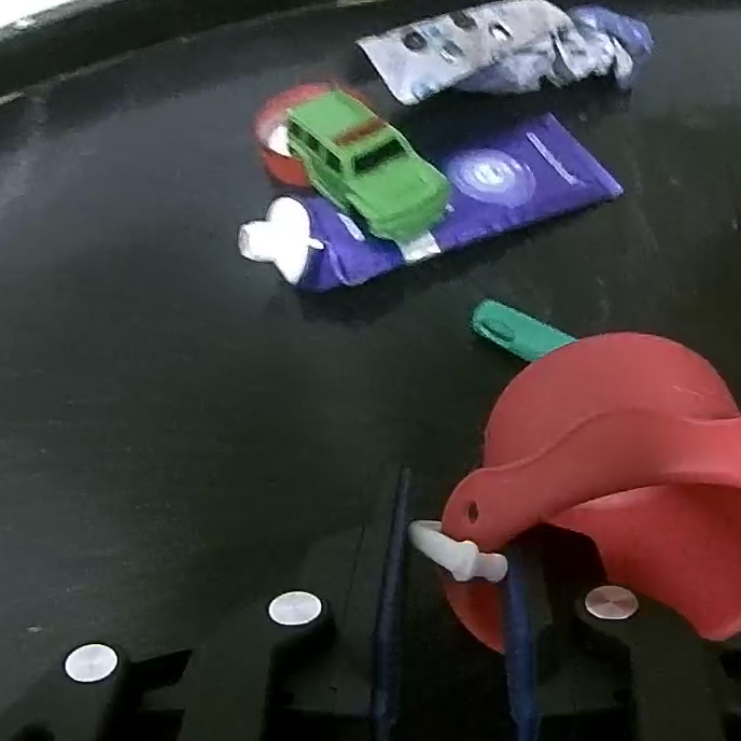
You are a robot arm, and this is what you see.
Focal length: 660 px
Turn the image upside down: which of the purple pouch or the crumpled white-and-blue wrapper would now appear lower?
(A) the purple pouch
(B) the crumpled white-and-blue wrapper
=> B
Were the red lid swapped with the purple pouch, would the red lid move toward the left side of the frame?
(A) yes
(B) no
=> B
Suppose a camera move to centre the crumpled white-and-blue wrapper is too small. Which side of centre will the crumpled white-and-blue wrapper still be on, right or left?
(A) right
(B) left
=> A
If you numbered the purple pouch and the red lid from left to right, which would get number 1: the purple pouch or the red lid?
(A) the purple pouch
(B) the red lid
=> B
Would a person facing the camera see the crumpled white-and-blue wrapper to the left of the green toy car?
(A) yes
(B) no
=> A
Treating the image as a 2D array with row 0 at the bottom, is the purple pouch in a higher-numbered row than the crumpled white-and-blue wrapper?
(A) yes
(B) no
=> B
